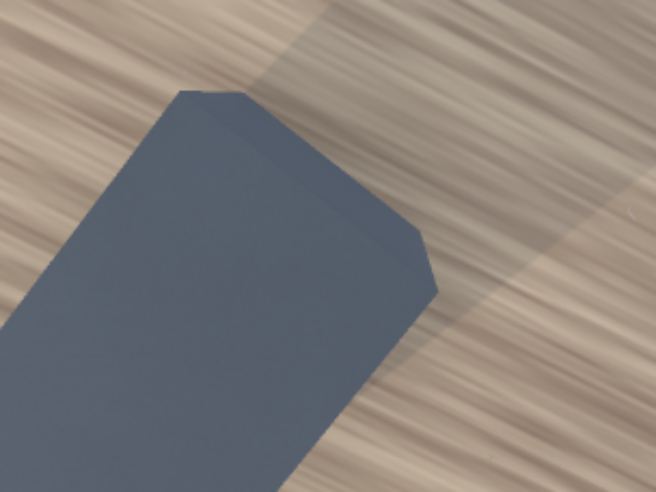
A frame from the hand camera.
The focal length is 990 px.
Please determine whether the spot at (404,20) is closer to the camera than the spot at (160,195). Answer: No
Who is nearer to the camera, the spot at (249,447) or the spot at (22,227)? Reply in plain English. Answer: The spot at (249,447) is nearer the lens.
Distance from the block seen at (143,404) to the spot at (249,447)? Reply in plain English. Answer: That's roughly 1.9 cm.
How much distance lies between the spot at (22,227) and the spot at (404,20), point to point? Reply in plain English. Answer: Best guess: 10.2 cm.
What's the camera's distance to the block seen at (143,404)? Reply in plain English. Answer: It's 16.6 cm away.
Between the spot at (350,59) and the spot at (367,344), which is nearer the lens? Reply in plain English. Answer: That would be the spot at (367,344).
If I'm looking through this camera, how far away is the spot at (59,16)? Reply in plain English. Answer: Close to 23.0 cm.
